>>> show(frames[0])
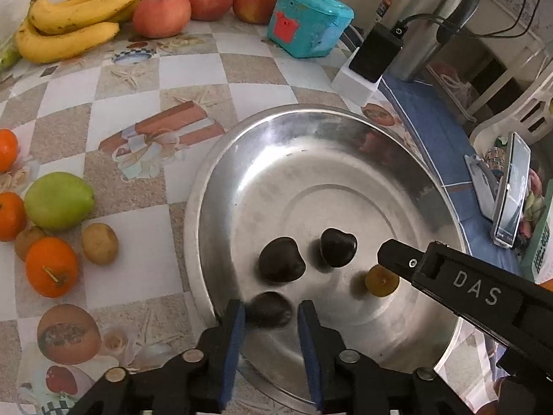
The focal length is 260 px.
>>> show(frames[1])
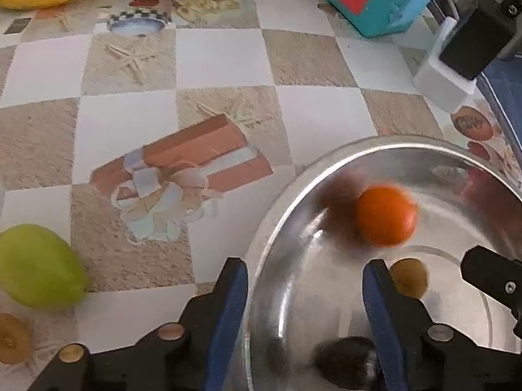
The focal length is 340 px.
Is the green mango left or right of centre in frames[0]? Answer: left
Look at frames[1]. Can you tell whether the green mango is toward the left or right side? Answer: left
